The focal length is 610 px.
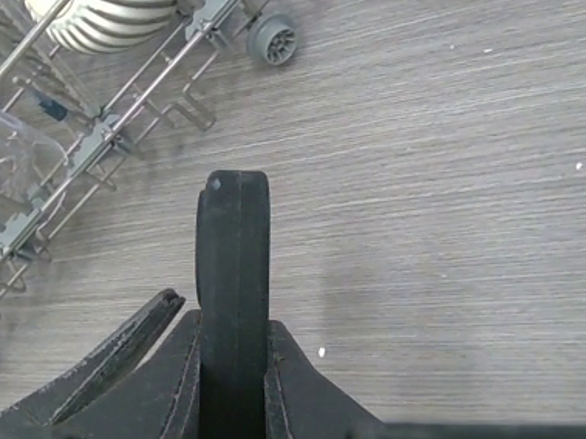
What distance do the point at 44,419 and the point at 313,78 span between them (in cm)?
31.6

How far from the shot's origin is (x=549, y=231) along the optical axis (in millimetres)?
330

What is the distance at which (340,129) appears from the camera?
15.56 inches

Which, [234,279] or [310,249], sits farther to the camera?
[310,249]

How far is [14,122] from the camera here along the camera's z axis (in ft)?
1.246

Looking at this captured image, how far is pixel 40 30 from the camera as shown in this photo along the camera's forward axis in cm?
28.6

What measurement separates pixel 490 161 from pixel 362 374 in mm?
140

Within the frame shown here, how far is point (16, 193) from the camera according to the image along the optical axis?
0.381 metres

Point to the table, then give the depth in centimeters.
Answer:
[521, 203], 34.0 centimeters

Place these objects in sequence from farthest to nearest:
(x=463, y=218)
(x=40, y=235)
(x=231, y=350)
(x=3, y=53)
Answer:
(x=3, y=53), (x=40, y=235), (x=463, y=218), (x=231, y=350)

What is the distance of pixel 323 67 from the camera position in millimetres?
415

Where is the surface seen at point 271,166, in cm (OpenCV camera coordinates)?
(-1.5, -3.5, 40.5)

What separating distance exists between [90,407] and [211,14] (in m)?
0.305

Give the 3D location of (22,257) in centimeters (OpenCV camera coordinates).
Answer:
(-17.3, 2.4, 37.3)

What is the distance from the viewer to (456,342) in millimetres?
328

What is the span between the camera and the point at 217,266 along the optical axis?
0.104 m

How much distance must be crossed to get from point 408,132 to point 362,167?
1.36 inches

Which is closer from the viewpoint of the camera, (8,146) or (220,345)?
(220,345)
